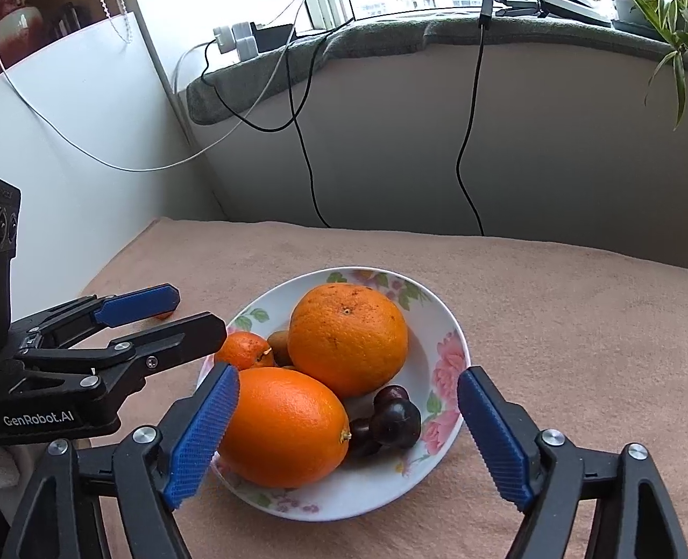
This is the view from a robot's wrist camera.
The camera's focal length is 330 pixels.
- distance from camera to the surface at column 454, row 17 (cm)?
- 26.2 cm.
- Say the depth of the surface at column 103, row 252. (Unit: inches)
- 17.3 in.
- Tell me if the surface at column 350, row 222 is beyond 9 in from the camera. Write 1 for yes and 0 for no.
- 1
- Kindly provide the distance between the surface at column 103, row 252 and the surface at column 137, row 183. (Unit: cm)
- 13.4 cm.
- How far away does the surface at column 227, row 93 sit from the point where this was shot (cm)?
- 43.5 cm.
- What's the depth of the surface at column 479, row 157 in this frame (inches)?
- 14.0 in.
